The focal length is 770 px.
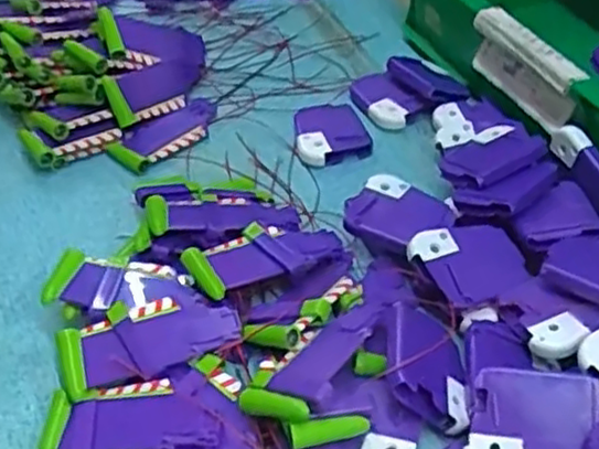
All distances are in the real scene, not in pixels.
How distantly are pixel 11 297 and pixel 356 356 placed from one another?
0.205 metres

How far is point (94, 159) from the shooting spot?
54.9cm

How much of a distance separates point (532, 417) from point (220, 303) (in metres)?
0.168

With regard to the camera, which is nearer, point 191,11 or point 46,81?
point 46,81

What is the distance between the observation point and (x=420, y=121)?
22.26 inches

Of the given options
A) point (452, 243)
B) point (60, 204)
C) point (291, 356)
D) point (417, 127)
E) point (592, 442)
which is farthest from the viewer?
point (417, 127)

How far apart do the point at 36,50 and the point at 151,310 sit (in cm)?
28.2

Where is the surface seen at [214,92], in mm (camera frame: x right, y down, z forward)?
(-66, -103, 600)

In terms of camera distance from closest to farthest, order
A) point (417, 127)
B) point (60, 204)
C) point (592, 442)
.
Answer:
point (592, 442)
point (60, 204)
point (417, 127)

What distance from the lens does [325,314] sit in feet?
1.343

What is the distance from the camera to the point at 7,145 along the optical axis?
0.560 metres

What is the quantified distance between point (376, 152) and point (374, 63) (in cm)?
13.4

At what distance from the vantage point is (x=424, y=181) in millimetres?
524

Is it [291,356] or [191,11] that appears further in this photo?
[191,11]

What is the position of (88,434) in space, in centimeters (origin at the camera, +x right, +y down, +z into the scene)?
(-10.2, 10.2, 37.6)

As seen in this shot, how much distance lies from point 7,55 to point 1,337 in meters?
0.264

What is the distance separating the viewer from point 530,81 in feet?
1.685

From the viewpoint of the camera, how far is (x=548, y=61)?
48.2 cm

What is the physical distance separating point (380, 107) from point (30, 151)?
0.248m

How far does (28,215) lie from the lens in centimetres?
50.5

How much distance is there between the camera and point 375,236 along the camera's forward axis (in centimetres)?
44.8

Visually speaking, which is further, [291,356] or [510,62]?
[510,62]

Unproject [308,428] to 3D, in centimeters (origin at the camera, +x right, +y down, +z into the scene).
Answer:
(0.4, 9.4, 35.2)
